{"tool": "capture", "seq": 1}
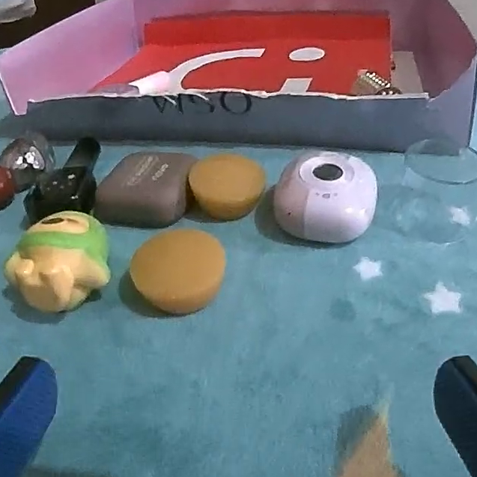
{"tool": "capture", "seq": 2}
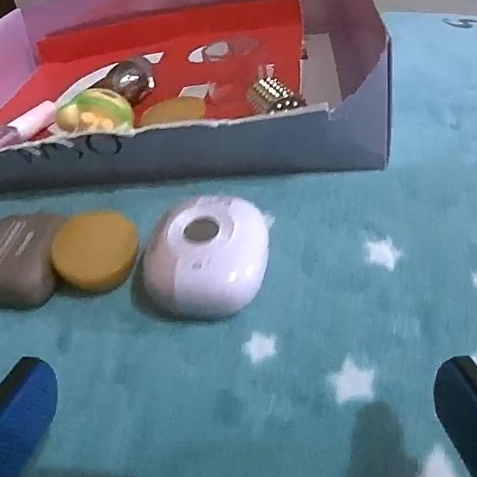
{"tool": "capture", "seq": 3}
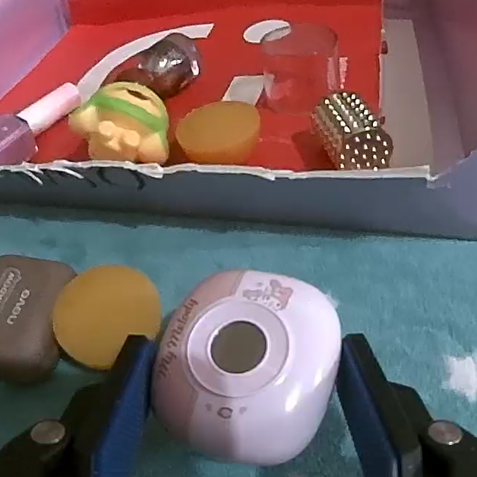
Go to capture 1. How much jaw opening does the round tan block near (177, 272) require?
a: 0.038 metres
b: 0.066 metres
a

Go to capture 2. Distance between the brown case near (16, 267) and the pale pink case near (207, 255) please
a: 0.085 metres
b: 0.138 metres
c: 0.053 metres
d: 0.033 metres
a

